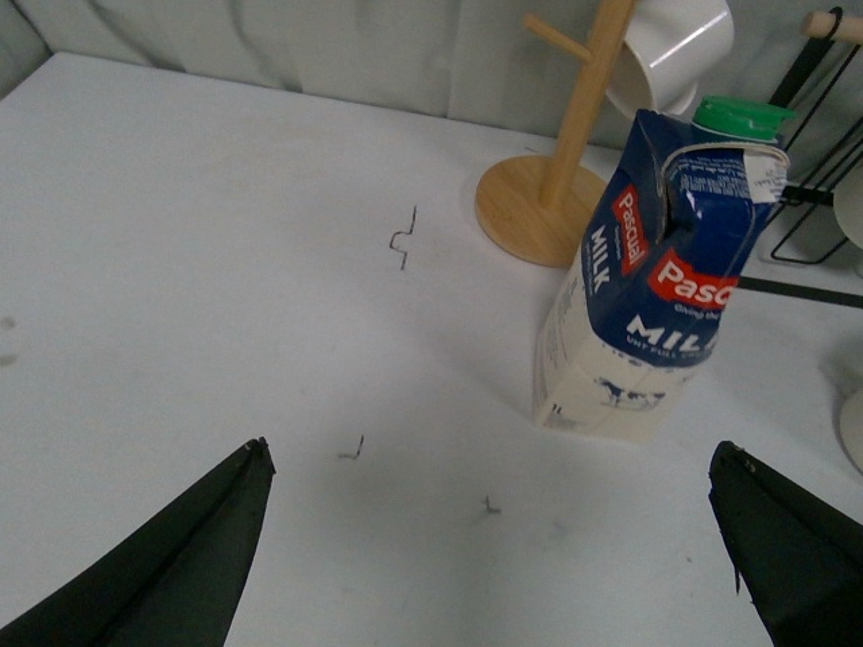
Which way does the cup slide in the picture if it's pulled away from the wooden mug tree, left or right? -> right
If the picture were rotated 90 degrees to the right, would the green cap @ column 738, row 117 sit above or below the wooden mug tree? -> below
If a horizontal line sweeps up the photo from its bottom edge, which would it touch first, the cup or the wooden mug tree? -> the wooden mug tree
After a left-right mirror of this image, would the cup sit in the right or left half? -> left
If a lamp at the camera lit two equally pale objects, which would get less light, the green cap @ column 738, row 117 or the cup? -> the cup
